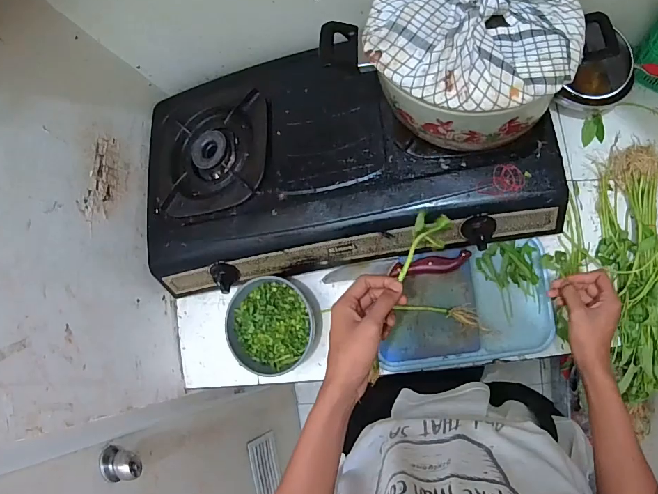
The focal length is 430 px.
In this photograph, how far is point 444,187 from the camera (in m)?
0.604

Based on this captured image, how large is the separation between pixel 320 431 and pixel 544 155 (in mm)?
489

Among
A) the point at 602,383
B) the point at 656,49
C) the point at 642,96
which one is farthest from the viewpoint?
the point at 642,96

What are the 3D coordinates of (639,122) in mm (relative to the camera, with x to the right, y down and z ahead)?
(576, -272, 648)

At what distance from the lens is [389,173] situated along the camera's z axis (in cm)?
62.7

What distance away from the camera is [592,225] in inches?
25.29

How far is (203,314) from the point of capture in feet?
2.670

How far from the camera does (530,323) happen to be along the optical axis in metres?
0.631

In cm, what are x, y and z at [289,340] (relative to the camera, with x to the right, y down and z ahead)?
(-6.7, 15.1, 70.1)

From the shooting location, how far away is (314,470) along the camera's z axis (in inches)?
16.03

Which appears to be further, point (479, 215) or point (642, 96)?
point (642, 96)

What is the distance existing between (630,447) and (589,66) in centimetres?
66.6

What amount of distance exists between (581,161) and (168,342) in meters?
0.842

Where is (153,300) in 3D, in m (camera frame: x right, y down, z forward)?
(-0.340, 0.088, 0.769)

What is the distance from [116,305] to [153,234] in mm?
142

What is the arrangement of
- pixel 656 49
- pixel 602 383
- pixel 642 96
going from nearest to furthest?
pixel 602 383
pixel 656 49
pixel 642 96

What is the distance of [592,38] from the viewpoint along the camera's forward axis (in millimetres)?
429

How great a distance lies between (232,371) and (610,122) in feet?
2.844

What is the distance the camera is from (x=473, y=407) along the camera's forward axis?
459 millimetres

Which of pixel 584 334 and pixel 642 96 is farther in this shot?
pixel 642 96

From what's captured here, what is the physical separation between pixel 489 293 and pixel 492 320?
45 millimetres

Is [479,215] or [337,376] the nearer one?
[337,376]

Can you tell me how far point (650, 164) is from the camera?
0.578 m
